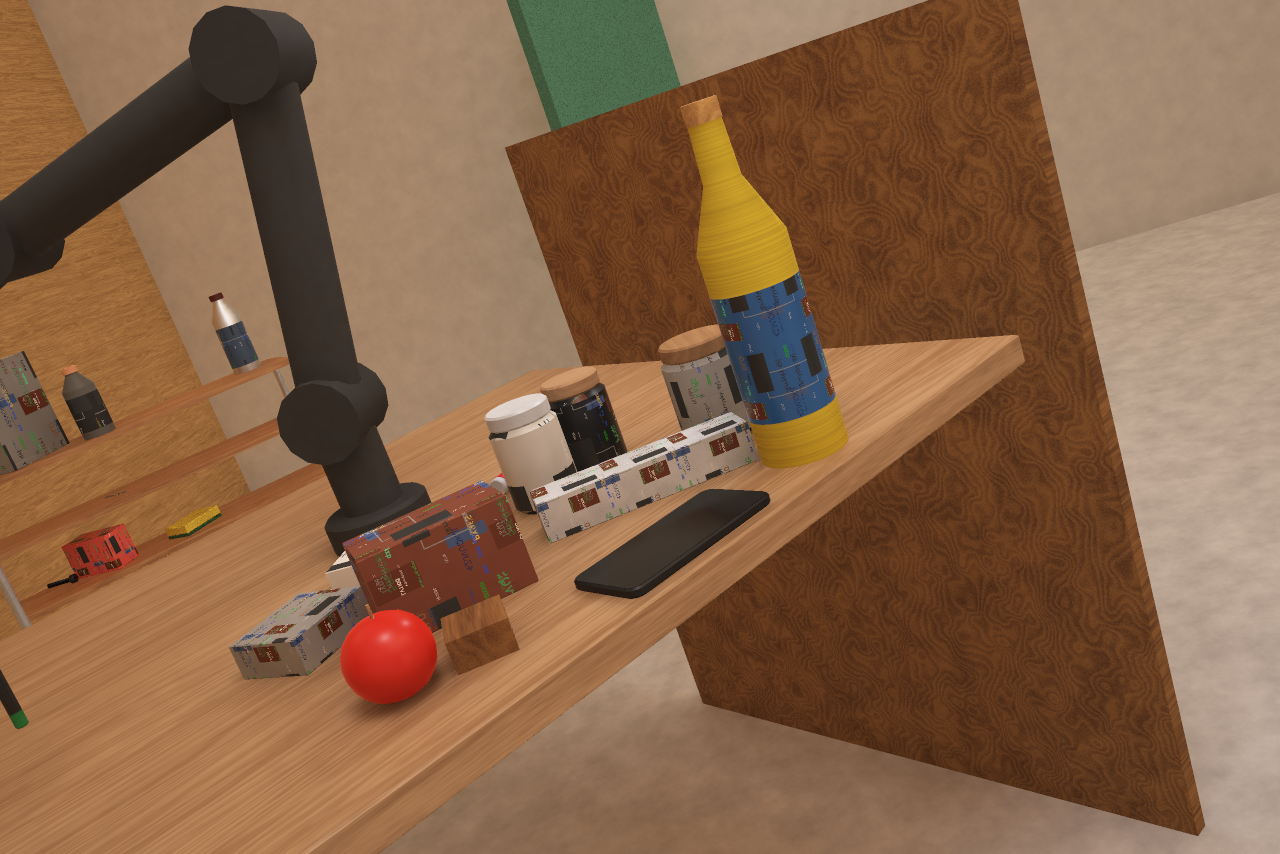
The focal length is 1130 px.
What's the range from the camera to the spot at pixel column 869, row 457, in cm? 93 cm
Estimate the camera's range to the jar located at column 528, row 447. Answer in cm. 101 cm
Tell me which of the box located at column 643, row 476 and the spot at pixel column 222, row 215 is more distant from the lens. The spot at pixel column 222, row 215
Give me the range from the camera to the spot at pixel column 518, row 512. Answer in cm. 106 cm
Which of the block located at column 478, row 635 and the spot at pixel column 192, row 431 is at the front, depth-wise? The block located at column 478, row 635
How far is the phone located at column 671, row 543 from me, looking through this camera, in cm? 84 cm
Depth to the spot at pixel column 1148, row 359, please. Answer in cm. 276 cm
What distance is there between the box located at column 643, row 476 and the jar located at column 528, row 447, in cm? 12 cm
